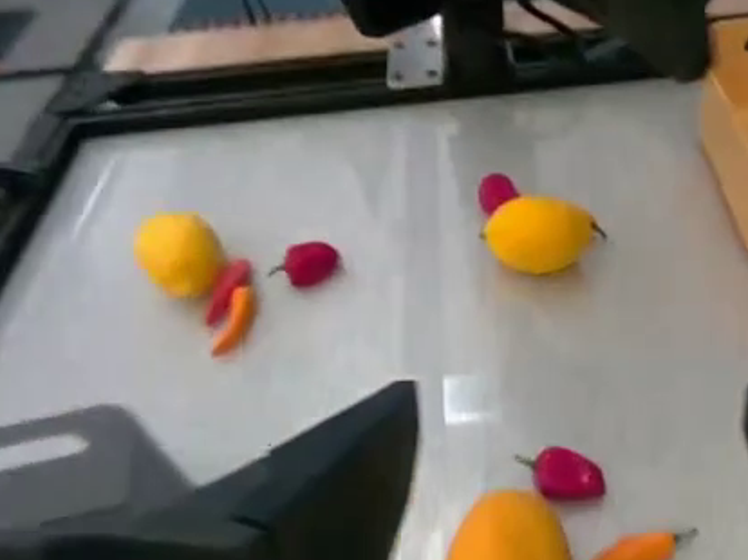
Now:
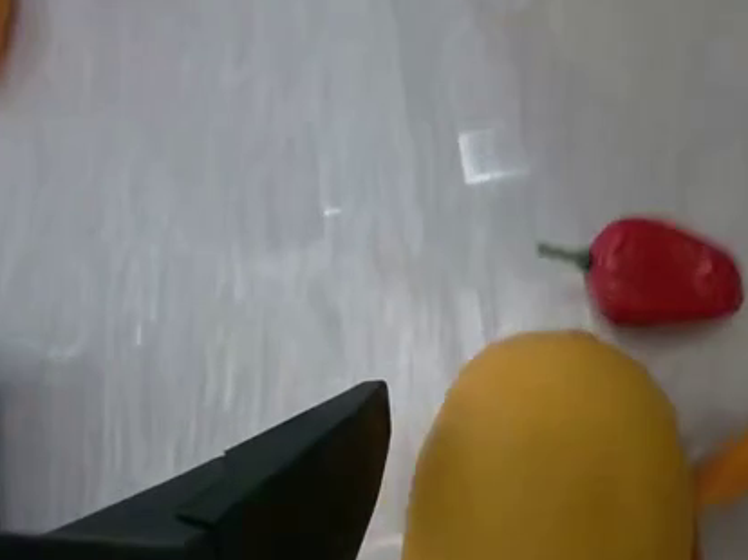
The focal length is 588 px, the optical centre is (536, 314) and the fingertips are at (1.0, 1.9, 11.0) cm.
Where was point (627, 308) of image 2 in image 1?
[550, 489]
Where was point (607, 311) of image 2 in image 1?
[541, 490]
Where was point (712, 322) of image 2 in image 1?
[591, 500]
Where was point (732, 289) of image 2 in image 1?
[601, 485]
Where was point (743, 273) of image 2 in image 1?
[605, 477]
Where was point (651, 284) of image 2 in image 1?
[562, 478]
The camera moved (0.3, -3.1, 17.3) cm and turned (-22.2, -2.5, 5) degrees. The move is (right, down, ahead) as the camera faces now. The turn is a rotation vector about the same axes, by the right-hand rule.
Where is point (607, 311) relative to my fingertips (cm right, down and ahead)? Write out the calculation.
In image 1: (541, 490)
Lens distortion: small
Without the rotation = (541, 490) rotated by (22.2, 2.5, -5) degrees = (571, 255)
Shift in y = 255 − 311 = -56 px
Pixels from centre = 255 − 314 = -59 px
Depth = (focal length × move down − pixels from centre × move ahead) ÷ shift = (588 × (-3.1) − (-59) × 17.3) ÷ (-56) = (-1822.8 − (-1020.7)) ÷ (-56) = -802.1 ÷ (-56) = 14.3 cm
Right of the camera = (x − centre x) × depth ÷ focal length = (607 − 536) × 14.3 ÷ 588 = 1.7 cm
Down from the camera = (y − centre y) × depth ÷ focal length = (311 − 314) × 14.3 ÷ 588 = -0.1 cm
From the fingertips = (right, down, depth) − fingertips = (1.7, -0.1, 14.3) − (1.0, 1.9, 11.0) = (0.7, -2.0, 3.3) cm
Would closing now pinch that exact spot? no
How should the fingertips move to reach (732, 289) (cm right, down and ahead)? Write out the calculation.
In image 1: (601, 485)
Lens distortion: small
Without the rotation = (601, 485) rotated by (22.2, 2.5, -5) degrees = (629, 246)
Shift in x = 629 − 732 = -103 px
Pixels from centre = 629 − 536 = 93 px
Depth = (focal length × move right − pixels from centre × move ahead) ÷ shift = (588 × 0.3 − 93 × 17.3) ÷ (-103) = (176.4 − 1608.9) ÷ (-103) = -1432.5 ÷ (-103) = 13.9 cm
Right of the camera = (x − centre x) × depth ÷ focal length = (732 − 536) × 13.9 ÷ 588 = 4.6 cm
Down from the camera = (y − centre y) × depth ÷ focal length = (289 − 314) × 13.9 ÷ 588 = -0.6 cm
From the fingertips = (right, down, depth) − fingertips = (4.6, -0.6, 13.9) − (1.0, 1.9, 11.0) = (3.6, -2.5, 2.9) cm
Would closing now pinch that exact spot? no
